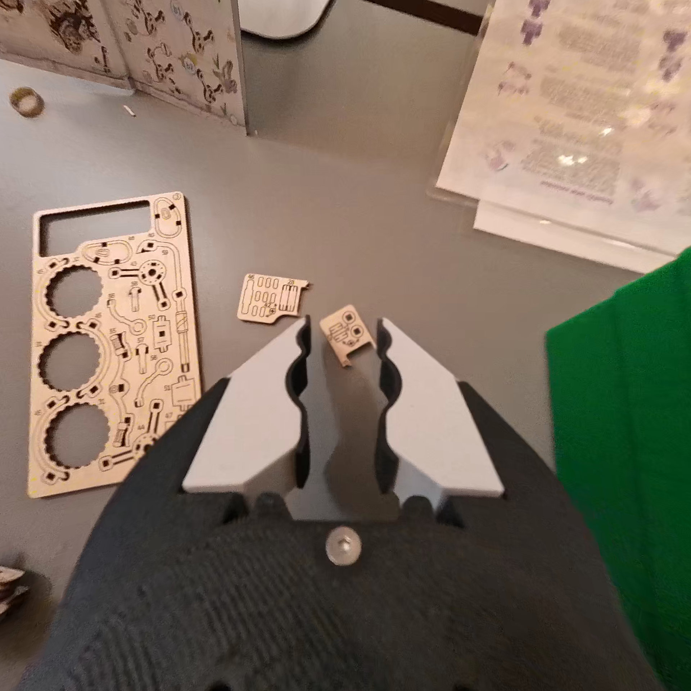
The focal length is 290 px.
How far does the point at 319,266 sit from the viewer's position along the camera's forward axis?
0.176 meters

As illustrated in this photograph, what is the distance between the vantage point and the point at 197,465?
67 millimetres

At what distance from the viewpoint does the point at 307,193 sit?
0.608ft

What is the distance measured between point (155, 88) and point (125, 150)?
47 millimetres

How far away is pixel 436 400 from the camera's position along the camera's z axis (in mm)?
85

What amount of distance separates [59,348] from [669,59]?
1.448 ft

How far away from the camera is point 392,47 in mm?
208

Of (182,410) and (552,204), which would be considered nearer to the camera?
(182,410)

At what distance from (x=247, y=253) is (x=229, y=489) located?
0.486 feet

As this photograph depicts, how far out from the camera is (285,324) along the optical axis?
0.554ft

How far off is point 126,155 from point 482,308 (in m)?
0.248

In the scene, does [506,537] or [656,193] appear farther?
[656,193]

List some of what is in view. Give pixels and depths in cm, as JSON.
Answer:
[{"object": "green board", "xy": [617, 430], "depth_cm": 11.3}, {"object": "small snapped-off card", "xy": [271, 299], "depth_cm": 16.9}, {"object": "flat part sheet", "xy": [112, 344], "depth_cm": 16.3}]

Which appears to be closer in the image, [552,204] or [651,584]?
[651,584]

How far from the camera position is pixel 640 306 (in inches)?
4.13

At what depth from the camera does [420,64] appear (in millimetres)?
205

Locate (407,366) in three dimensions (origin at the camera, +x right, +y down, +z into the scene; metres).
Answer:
(0.021, 0.007, 0.099)

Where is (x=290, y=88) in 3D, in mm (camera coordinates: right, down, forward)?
(-38, -178, 201)
